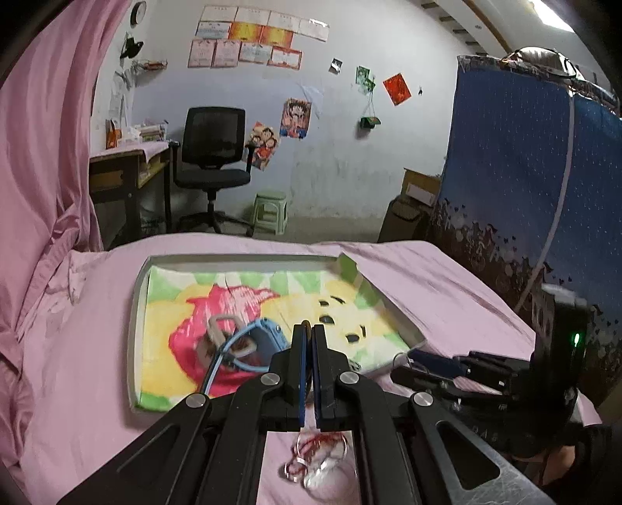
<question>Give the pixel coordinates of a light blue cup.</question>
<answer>I don't see any light blue cup in this image.</answer>
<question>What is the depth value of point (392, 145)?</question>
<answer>2.27 meters</answer>
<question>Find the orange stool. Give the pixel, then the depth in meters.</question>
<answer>I don't see an orange stool.</answer>
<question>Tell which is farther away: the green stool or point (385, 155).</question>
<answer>point (385, 155)</answer>
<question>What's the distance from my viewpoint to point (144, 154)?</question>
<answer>0.60 meters</answer>
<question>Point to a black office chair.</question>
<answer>(214, 155)</answer>
